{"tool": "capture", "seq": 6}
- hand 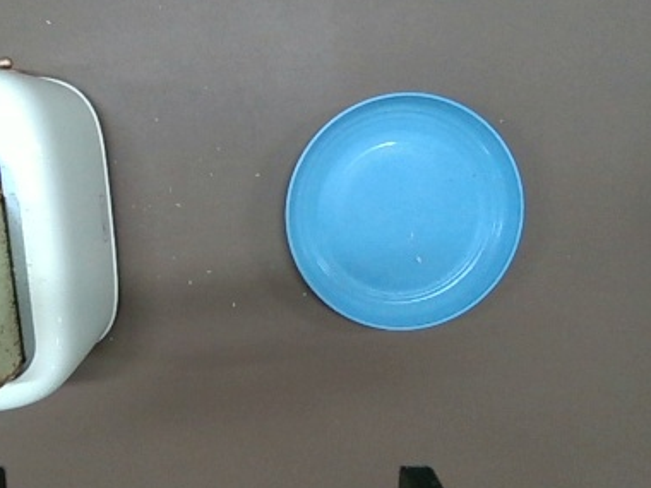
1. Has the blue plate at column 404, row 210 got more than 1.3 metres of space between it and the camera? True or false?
False.
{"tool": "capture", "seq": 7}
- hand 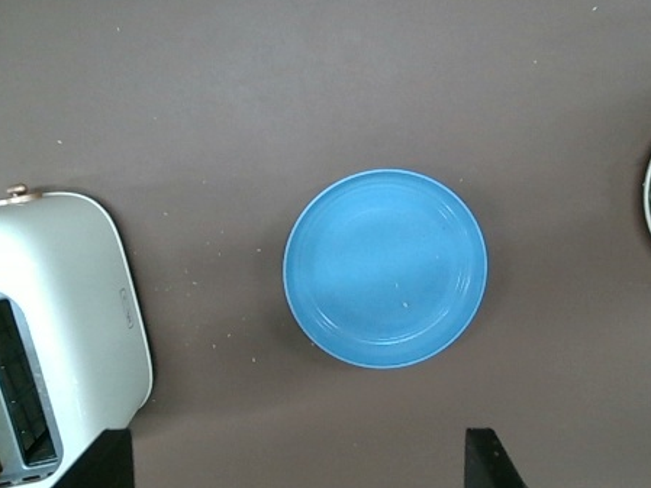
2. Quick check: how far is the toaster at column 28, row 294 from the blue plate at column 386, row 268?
0.314 metres.
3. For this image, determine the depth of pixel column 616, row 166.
0.554 metres.
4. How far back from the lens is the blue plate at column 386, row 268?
0.560 metres.
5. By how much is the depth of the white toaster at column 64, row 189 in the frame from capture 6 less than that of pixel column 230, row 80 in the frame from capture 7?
0.115 metres.
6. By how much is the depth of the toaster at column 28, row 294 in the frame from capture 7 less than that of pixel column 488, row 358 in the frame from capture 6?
0.214 metres.
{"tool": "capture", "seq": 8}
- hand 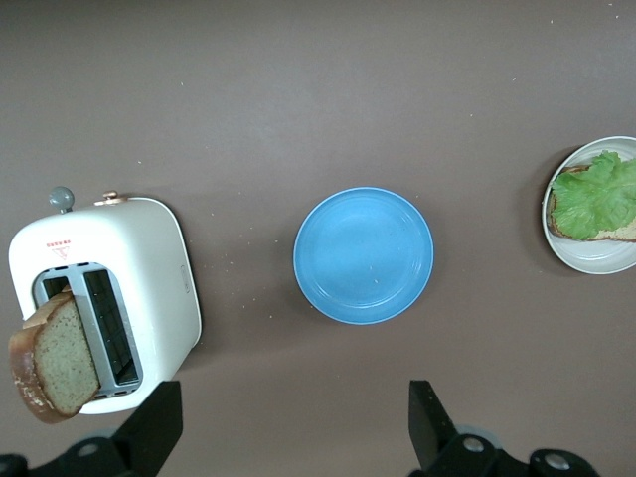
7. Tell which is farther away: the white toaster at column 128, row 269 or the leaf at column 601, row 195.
The leaf.
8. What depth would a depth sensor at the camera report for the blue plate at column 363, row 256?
0.558 metres.
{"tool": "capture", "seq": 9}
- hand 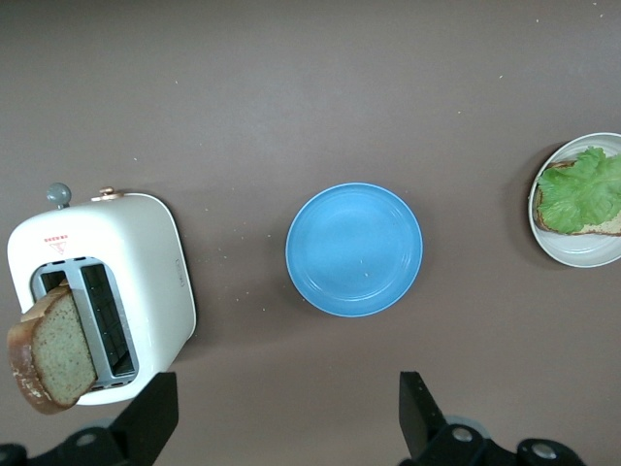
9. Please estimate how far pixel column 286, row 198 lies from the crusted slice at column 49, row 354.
0.331 metres.
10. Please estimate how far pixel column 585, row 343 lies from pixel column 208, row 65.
0.724 metres.
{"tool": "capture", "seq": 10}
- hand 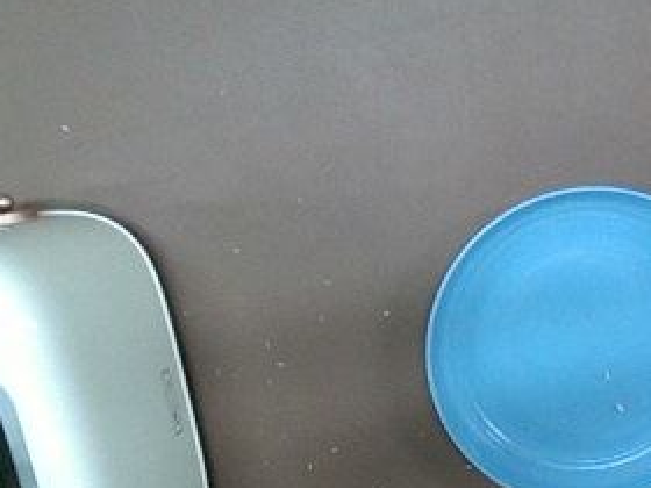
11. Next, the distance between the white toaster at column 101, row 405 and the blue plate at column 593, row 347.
0.282 metres.
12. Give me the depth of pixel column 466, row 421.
0.538 metres.
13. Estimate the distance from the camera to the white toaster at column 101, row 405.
0.443 metres.
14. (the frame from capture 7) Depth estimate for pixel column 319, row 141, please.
0.542 metres.
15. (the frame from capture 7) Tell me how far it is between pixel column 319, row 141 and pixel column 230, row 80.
0.101 metres.
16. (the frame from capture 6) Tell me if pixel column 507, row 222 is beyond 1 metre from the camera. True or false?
False.
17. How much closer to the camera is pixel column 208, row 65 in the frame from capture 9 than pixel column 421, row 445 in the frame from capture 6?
0.112 metres.
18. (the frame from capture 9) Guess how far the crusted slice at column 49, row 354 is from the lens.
0.350 metres.
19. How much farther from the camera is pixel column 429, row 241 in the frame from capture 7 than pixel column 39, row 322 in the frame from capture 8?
0.202 metres.
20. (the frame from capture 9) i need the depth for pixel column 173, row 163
0.527 metres.
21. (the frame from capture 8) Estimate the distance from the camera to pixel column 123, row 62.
0.499 metres.
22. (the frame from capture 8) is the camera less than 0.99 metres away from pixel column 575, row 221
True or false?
True.
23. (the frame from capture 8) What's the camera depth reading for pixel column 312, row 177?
0.540 metres.
